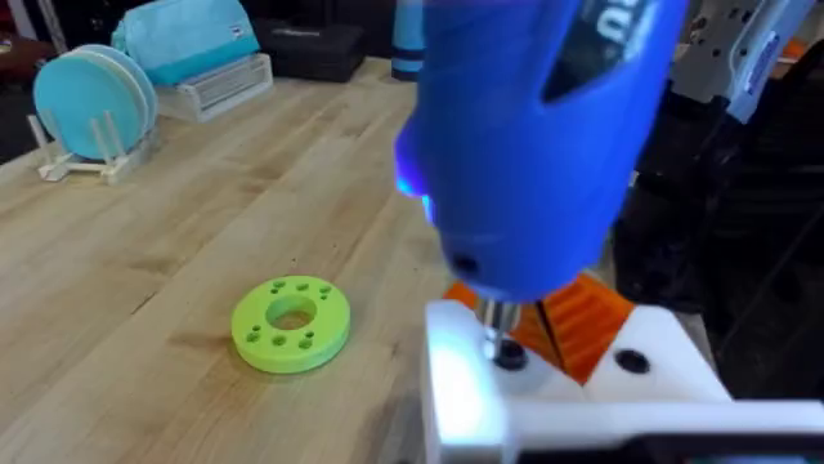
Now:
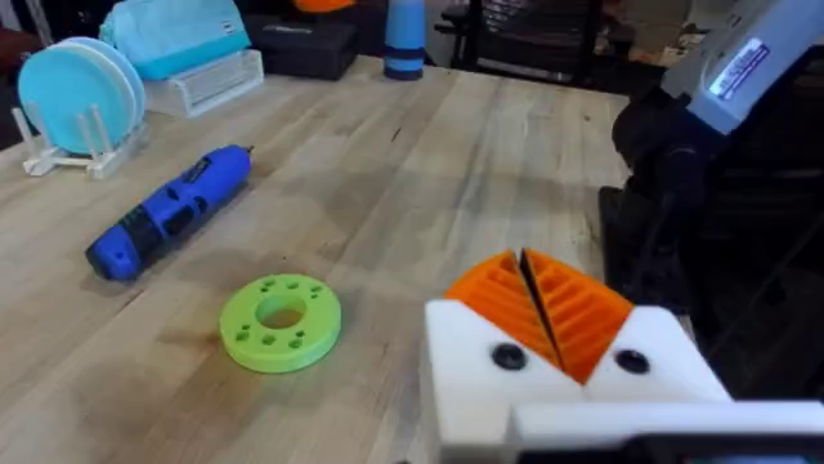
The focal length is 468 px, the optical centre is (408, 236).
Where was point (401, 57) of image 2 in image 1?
[407, 58]
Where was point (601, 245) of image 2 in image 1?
[613, 246]
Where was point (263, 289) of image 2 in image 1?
[273, 290]
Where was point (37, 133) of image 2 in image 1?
[52, 139]
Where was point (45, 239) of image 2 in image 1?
[61, 243]
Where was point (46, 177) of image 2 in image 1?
[62, 182]
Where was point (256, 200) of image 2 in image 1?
[266, 202]
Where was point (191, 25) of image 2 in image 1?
[200, 30]
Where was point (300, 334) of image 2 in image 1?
[310, 335]
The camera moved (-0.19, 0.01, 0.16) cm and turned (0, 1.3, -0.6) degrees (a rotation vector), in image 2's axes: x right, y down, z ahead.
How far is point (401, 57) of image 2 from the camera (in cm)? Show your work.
Same point in image 1: (407, 58)
Lens distortion: small
Without the rotation = (407, 58) rotated by (0, -1.3, 0.6) degrees = (398, 58)
Parallax in x = 398 - 401 = -3 px, too small to triangulate
Depth: about 83.2 cm
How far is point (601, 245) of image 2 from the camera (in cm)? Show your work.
Same point in image 1: (613, 246)
Lens distortion: small
Without the rotation = (613, 246) rotated by (0, -1.3, 0.6) degrees = (600, 248)
Parallax in y = 248 - 245 = 3 px, too small to triangulate
Depth: about 48.8 cm
